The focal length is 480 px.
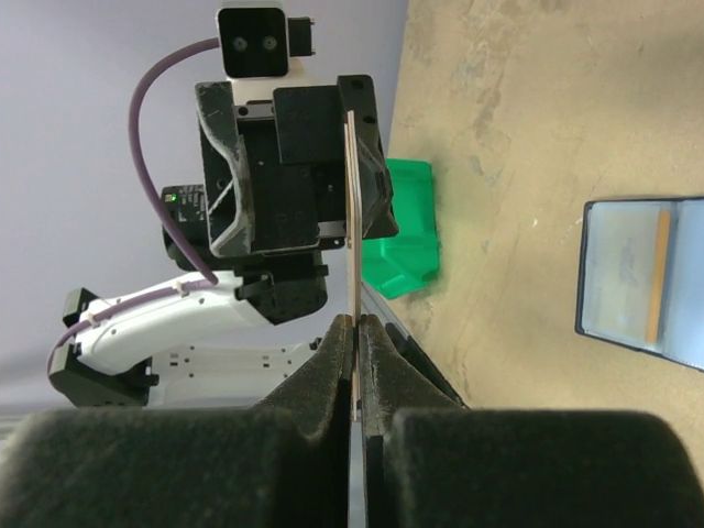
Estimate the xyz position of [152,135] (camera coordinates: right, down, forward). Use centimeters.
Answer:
(-31.1, -19.9, 75.0)

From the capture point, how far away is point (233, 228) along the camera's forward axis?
0.233 metres

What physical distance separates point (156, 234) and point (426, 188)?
45.6cm

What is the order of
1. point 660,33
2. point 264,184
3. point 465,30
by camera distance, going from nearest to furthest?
point 264,184, point 660,33, point 465,30

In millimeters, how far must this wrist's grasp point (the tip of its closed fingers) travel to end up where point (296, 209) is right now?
137

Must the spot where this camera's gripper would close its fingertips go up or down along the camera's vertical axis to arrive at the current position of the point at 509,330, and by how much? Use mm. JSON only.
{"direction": "down", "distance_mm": 48}

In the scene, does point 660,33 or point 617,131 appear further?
point 617,131

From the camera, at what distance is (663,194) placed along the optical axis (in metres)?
0.306

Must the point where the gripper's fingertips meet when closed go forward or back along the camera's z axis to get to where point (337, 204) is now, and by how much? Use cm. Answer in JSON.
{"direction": "forward", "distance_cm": 13.7}

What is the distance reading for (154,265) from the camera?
81.0 centimetres

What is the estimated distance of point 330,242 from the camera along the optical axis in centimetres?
29.2

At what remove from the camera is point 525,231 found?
1.455 feet

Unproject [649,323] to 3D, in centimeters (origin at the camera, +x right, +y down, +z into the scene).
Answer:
(19.5, 3.9, 30.5)

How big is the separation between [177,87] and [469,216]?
0.492 metres

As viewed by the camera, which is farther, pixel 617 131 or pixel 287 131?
pixel 617 131

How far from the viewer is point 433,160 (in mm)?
632

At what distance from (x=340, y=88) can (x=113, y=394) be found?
15.01 inches

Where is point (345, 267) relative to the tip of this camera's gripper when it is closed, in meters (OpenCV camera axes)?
(-0.013, -0.010, 0.757)

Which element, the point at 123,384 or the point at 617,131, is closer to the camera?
the point at 617,131

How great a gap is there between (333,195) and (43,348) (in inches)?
29.97

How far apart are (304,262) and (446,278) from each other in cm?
25.6

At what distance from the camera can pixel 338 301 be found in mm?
937

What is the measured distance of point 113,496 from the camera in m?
0.030

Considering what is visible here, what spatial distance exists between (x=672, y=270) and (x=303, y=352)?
0.423 m

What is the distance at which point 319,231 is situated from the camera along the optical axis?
0.281 meters

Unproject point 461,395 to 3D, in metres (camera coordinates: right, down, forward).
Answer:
(0.128, 0.154, 0.553)

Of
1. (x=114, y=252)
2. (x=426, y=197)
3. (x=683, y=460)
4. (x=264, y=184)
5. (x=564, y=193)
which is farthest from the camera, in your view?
(x=114, y=252)
